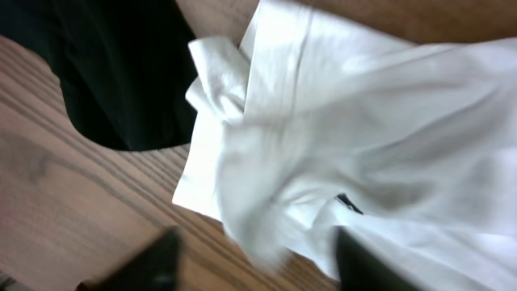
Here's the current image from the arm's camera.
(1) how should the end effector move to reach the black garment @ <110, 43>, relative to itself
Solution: left: 7.3 cm / up: 6.1 cm / forward: 6.7 cm
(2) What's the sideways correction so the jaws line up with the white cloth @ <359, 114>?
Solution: right: 5.4 cm
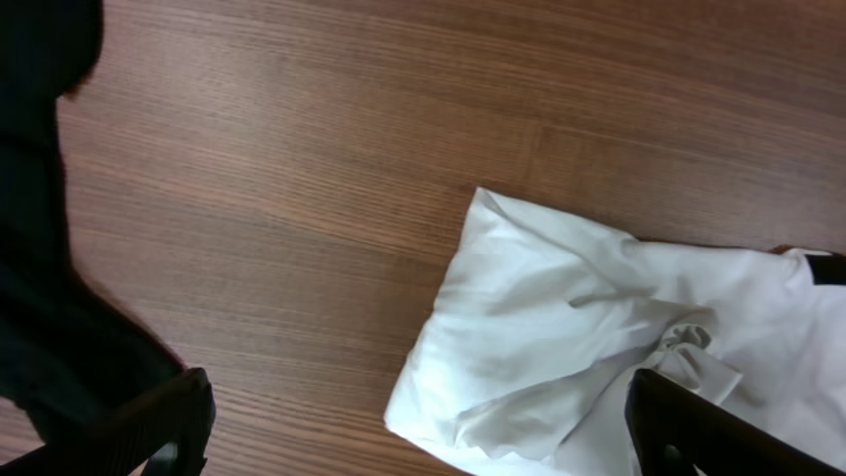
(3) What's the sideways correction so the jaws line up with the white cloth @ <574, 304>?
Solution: right: 10.3 cm
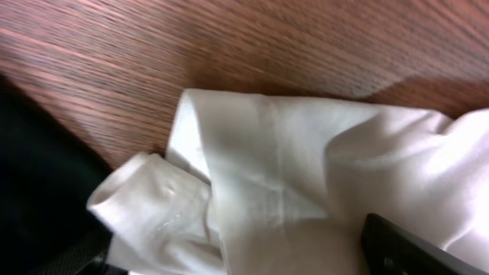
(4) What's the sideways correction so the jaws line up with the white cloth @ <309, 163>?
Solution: right: 2.5 cm
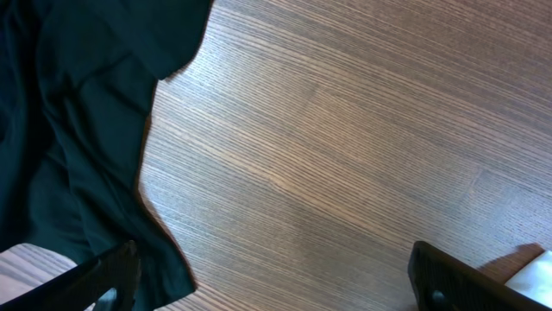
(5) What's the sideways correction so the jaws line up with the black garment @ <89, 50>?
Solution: left: 16.0 cm
